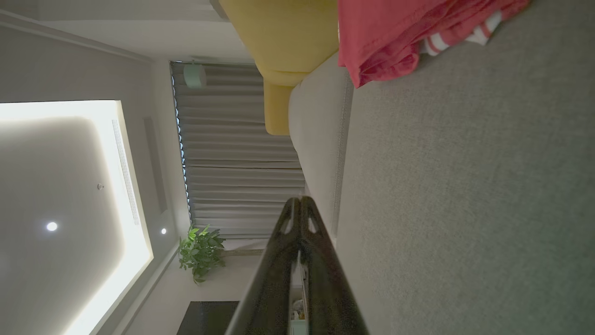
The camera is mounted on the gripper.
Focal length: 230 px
**Question:** So how much further back is the potted plant at pixel (200,251) than the glowing ceiling panel at pixel (60,186), then? (Unit: meters) No need to be exact.
**Answer:** 1.3 m

**Question:** Pixel (201,205): how much farther than pixel (451,85)? (Unit: meters) No need to be exact.
**Answer:** 3.9 m

**Question:** Let me know the depth of pixel (480,12). (Unit: meters) No need to be exact.
**Answer:** 0.1 m

**Question:** Nearer to camera: pixel (274,77), or pixel (96,100)?
**Answer:** pixel (274,77)

**Question:** How far is it from pixel (78,65) over to the potted plant at pixel (200,251)? (Unit: meters) No need to be exact.
**Answer:** 2.5 m

**Question:** Pixel (78,65) or pixel (168,153), farther from camera?
**Answer:** pixel (168,153)

